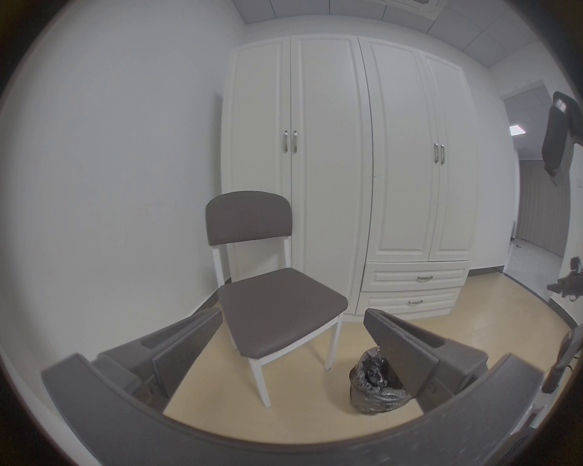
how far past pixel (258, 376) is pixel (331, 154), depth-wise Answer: 13.3 in
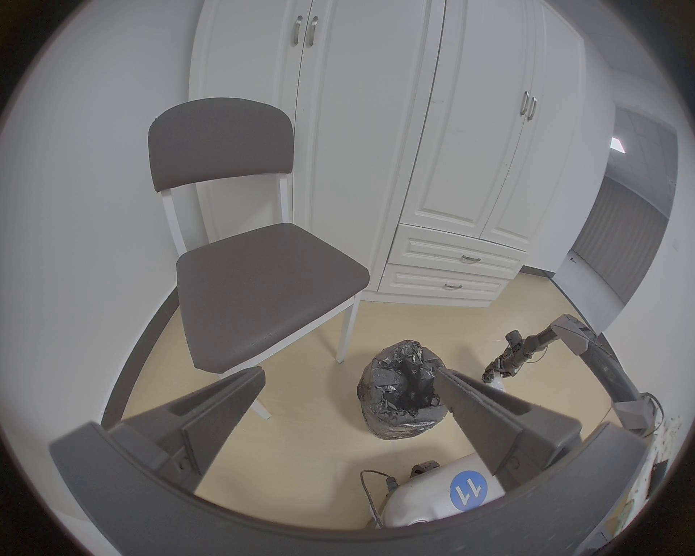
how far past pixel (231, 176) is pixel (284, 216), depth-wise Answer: 7.0 in
